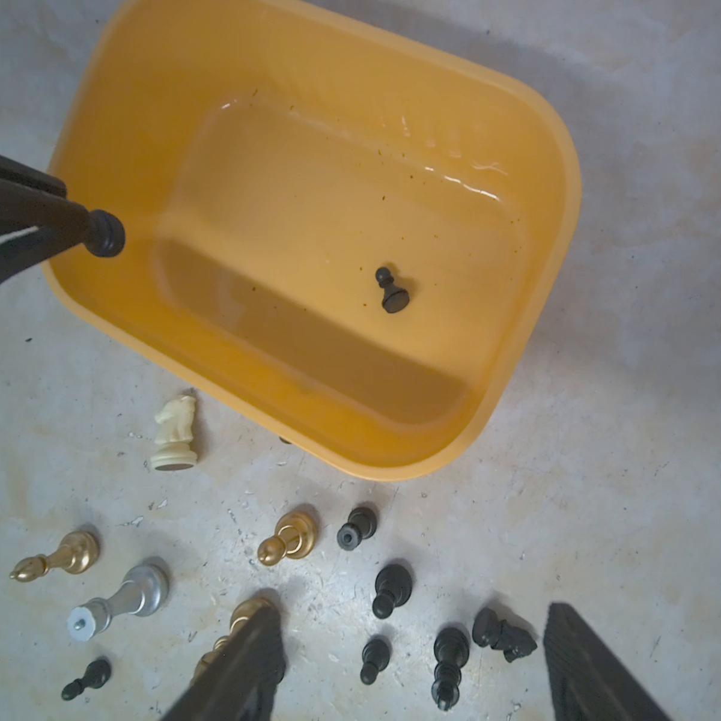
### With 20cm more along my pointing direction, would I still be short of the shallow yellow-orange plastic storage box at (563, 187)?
Nope.

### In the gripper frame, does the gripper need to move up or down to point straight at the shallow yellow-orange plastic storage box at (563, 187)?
To aim directly at the shallow yellow-orange plastic storage box at (563, 187), the end effector must shift, in its own frame, up.

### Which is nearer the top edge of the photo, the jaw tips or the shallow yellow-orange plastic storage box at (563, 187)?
The shallow yellow-orange plastic storage box at (563, 187) is nearer the top of the photo than the jaw tips.

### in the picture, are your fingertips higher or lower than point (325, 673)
The fingertips are higher in the picture.

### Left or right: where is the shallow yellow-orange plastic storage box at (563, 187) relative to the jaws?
Right for the shallow yellow-orange plastic storage box at (563, 187).

